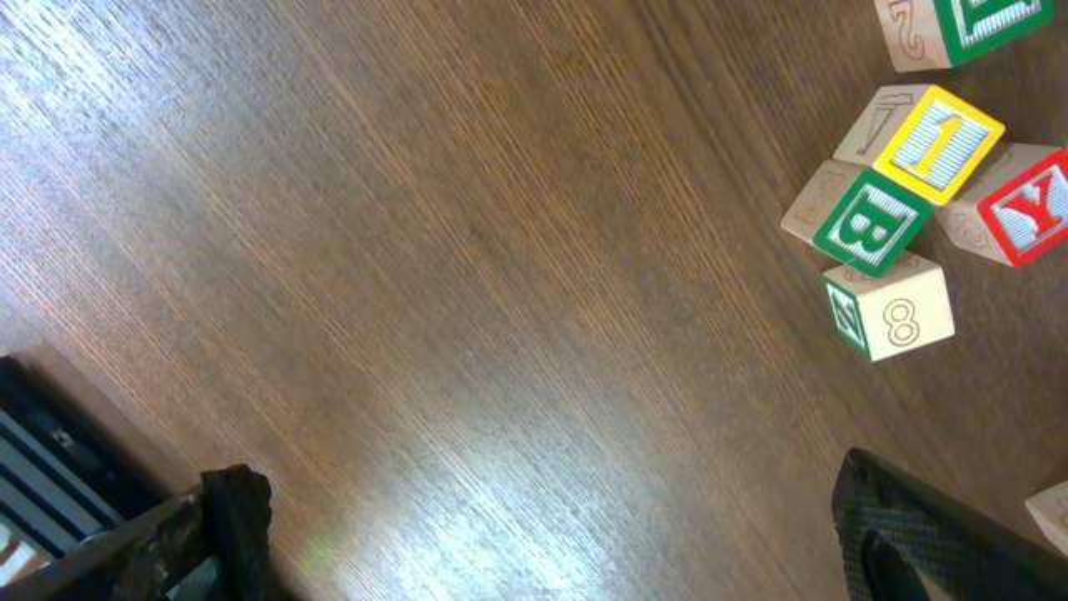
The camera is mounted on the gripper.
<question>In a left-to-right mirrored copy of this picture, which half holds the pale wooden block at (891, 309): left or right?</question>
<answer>left</answer>
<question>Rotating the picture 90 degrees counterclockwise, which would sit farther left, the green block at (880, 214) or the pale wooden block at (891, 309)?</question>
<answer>the green block</answer>
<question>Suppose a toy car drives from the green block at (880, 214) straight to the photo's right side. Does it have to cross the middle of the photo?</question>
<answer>no</answer>
